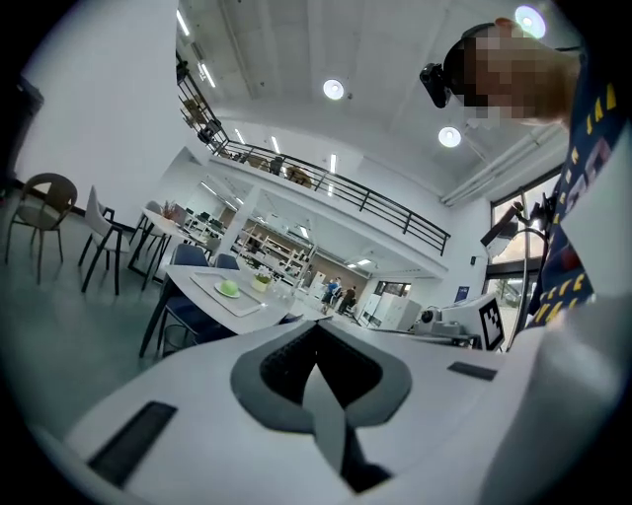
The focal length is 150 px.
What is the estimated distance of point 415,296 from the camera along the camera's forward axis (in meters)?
3.90

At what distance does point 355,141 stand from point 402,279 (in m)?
5.02

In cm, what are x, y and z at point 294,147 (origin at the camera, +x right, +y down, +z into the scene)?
(-96.9, -467.6, 591.2)

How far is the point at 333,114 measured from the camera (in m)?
3.66

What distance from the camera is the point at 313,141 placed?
5.19 meters

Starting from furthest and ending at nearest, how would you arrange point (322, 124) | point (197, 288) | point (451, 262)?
point (322, 124) > point (451, 262) > point (197, 288)

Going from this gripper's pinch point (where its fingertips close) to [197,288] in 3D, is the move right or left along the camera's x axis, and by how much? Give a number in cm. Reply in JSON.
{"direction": "left", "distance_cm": 61.5}

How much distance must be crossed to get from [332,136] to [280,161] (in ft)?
5.78

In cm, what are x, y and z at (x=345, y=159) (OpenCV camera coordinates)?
(115.6, -367.5, 537.4)

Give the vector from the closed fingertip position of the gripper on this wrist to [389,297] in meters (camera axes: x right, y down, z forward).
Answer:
(2.741, 1.706, 5.022)

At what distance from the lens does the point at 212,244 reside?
84.65 inches

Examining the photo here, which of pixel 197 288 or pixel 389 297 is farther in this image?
pixel 389 297

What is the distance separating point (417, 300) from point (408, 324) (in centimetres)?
82.0

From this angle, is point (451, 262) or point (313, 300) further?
point (313, 300)

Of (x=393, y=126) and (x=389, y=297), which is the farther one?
(x=389, y=297)

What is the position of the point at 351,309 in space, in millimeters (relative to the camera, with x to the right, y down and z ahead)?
(1672, 2826, 6795)

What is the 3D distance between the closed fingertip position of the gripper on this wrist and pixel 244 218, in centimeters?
395.6

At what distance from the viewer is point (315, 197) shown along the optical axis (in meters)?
3.38

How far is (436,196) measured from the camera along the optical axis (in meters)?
3.81

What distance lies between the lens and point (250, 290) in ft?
3.45

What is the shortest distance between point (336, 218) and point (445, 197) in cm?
353.7

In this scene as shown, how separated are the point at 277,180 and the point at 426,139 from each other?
14.224 feet

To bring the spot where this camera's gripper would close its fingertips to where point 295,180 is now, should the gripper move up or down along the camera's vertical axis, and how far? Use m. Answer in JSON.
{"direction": "up", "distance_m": 2.152}

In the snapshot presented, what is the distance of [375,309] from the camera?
18.254 feet

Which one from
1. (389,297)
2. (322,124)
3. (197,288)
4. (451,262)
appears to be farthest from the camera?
(389,297)

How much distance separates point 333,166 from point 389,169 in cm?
276.9

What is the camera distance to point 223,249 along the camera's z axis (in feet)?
11.10
